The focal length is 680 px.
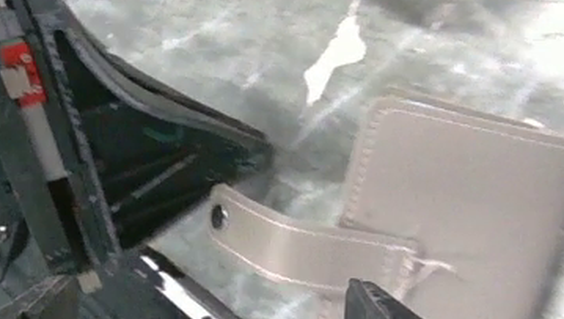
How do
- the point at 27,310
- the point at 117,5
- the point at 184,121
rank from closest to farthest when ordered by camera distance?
1. the point at 27,310
2. the point at 184,121
3. the point at 117,5

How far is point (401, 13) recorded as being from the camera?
270mm

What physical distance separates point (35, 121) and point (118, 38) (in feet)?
0.513

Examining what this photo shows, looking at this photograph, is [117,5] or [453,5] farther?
[117,5]

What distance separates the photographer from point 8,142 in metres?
0.201

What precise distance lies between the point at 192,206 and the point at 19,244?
17.1 centimetres

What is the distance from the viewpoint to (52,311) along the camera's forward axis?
125mm

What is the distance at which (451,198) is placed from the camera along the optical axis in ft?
0.733

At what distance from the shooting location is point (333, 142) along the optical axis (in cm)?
28.6

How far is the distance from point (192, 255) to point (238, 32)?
0.107 meters

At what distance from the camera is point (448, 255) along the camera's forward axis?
0.225 m

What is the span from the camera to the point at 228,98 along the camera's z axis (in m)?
0.314

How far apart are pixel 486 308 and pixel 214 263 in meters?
0.134

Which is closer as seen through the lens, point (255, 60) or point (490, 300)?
point (490, 300)

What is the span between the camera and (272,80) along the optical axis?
302 mm

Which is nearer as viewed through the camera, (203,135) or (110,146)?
(110,146)

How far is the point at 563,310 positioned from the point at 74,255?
17.0 cm

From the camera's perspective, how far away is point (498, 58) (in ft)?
0.820

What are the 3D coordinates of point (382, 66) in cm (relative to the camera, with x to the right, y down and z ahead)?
(3.9, -3.6, 27.4)

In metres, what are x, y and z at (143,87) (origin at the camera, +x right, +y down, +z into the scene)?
(-0.052, -0.027, 0.255)

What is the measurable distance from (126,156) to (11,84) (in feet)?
0.215

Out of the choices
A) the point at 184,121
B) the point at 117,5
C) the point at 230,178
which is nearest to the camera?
the point at 184,121

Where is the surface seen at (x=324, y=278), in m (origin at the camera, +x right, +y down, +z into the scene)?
(0.013, 0.038, 0.214)
